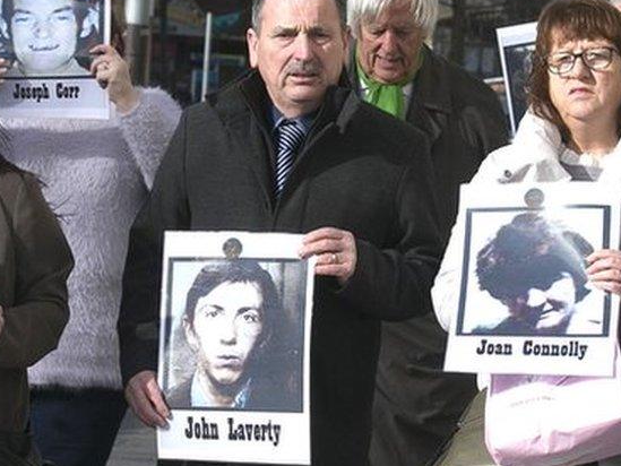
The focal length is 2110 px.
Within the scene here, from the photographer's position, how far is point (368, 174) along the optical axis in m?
5.14

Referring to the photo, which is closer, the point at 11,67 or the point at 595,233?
the point at 595,233

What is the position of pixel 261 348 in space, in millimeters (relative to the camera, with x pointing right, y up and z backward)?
(-114, -272, -4937)

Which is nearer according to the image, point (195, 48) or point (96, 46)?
point (96, 46)

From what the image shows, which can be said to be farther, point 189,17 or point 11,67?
point 189,17

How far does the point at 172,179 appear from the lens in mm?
5253

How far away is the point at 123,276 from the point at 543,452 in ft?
3.88

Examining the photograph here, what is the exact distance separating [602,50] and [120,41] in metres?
1.70

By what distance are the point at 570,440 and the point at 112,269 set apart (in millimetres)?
1770

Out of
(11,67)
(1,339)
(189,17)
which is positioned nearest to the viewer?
(1,339)

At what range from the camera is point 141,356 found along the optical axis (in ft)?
16.8

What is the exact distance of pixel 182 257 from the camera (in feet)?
16.3

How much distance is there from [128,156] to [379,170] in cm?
112

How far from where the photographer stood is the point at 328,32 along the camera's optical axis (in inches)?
201

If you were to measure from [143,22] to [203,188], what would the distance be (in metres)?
4.41

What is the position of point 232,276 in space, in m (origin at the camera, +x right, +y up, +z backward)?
(-0.18, -0.10, -4.93)

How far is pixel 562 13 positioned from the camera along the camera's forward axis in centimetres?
512

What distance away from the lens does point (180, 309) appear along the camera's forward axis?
16.3ft

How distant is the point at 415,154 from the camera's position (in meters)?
5.27

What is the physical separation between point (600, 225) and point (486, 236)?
0.27 metres

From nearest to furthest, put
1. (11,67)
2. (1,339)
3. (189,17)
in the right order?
(1,339)
(11,67)
(189,17)

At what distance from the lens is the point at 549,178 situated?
5.02 m

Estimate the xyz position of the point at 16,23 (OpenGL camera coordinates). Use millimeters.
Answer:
(-832, 594, -5985)
